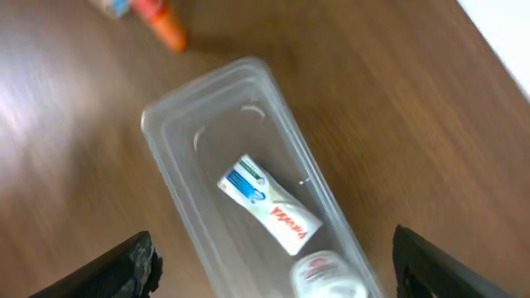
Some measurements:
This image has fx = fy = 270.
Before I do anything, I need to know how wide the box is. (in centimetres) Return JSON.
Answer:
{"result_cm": 4.6}
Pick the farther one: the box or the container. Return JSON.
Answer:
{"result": "container"}
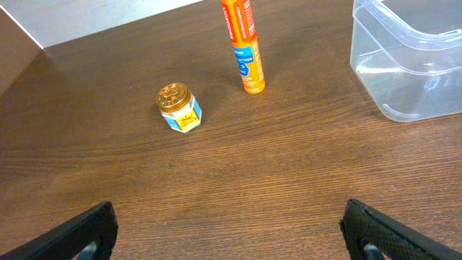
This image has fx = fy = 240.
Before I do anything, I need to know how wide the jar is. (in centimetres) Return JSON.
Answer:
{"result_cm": 4.2}
